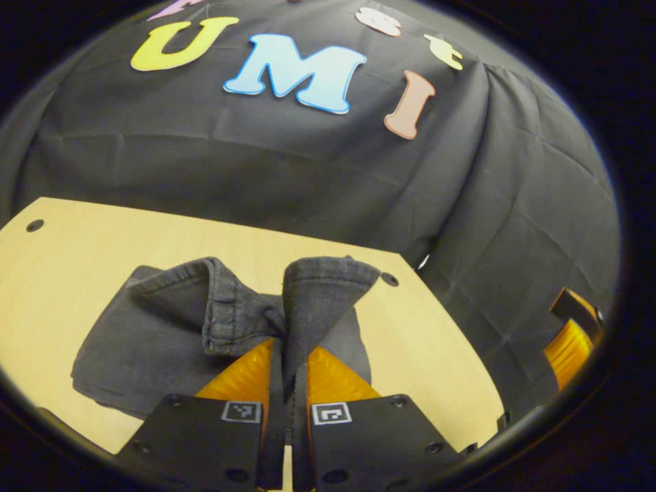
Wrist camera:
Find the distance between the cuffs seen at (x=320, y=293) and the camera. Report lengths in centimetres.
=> I'd estimate 11.7 centimetres.
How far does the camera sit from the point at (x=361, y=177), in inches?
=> The point at (x=361, y=177) sits about 30.1 inches away.
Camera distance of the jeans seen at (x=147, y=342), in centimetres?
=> The depth is 16.4 centimetres.
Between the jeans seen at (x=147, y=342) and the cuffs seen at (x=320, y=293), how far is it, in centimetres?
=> My estimate is 21.9 centimetres.
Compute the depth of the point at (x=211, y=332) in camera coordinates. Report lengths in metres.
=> It's 0.118 metres away.
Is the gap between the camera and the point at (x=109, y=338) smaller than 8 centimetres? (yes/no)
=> no
